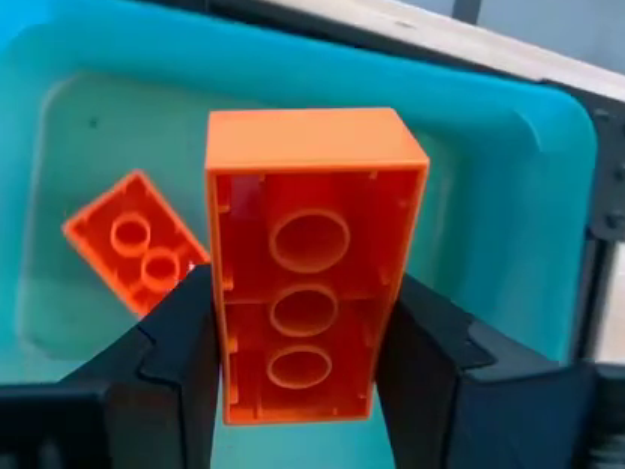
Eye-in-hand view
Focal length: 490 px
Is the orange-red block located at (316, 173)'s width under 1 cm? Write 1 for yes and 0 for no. 0
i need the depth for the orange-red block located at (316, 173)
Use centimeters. 7.5 cm.
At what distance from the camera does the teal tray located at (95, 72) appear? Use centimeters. 18.1 cm.
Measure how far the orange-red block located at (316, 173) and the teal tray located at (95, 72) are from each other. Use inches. 5.2 in.
